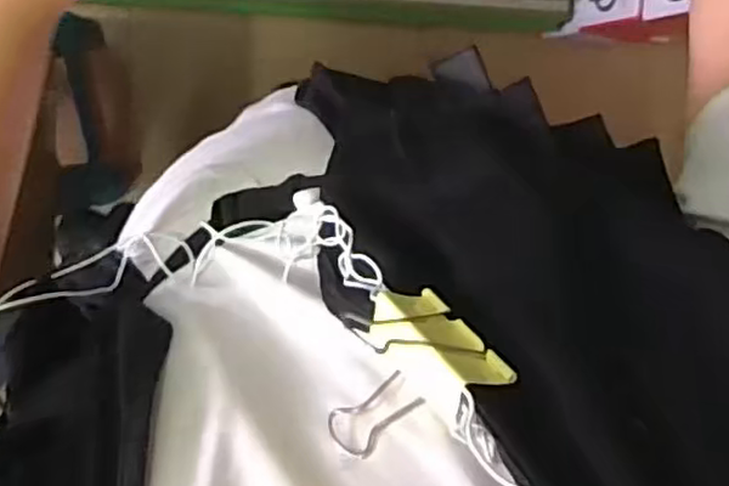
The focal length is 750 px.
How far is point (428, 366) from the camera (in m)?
0.266
